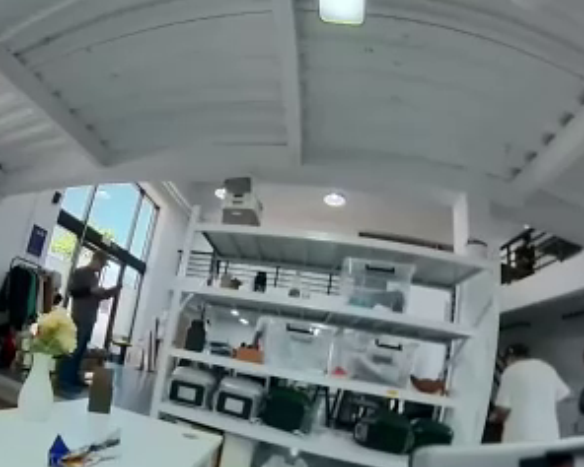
Depth comparison of the wrapper at pixel (81,456) and the spot at (22,178): the farther is the spot at (22,178).
The depth of the spot at (81,416) is 0.64 meters.
From the lens, the spot at (271,397) is about 1.57 meters away.
In this image, the depth of the spot at (99,219) is roughly 5.26 meters.
From the viewpoint of this photo, the spot at (218,113) is 2.45 meters away.
Along the camera's viewing axis, the spot at (365,93) is 2.16 meters out.
The spot at (350,77) lies at roughly 2.06 meters from the camera.
